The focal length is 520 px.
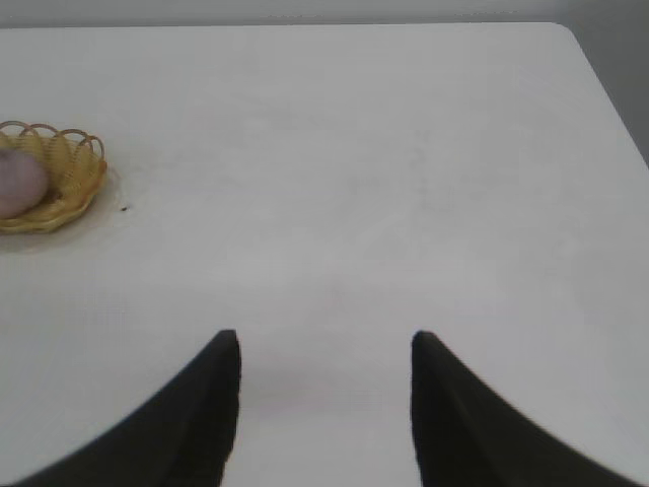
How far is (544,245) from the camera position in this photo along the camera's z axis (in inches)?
16.46

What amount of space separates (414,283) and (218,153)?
0.744ft

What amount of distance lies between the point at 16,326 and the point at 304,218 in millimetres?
228

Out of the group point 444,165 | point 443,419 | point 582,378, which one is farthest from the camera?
point 444,165

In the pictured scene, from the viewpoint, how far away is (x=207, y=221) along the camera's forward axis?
1.447ft

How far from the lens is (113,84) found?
567 millimetres

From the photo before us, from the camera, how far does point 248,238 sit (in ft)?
1.404

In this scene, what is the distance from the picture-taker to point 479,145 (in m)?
0.495

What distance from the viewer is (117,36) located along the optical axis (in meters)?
0.633

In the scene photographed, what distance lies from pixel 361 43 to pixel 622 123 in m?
0.292

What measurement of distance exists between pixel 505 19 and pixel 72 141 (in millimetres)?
529

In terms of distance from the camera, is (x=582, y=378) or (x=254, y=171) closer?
(x=582, y=378)

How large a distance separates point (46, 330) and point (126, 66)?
1.098ft

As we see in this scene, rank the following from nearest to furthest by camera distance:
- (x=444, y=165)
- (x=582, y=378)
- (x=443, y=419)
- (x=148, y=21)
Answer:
1. (x=443, y=419)
2. (x=582, y=378)
3. (x=444, y=165)
4. (x=148, y=21)

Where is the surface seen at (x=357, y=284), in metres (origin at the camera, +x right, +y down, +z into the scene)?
(0.023, 0.040, 0.396)

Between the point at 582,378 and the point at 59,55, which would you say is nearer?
the point at 582,378

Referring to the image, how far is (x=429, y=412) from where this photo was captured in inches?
4.08

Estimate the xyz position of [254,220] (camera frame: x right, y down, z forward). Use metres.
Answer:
(-0.063, -0.010, 0.441)

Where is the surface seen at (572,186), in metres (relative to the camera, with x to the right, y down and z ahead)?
(0.214, -0.040, 0.459)

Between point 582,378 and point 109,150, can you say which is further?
point 109,150

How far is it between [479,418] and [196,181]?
42.1 cm

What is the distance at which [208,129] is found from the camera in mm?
517

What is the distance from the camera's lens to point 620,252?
41.2 centimetres
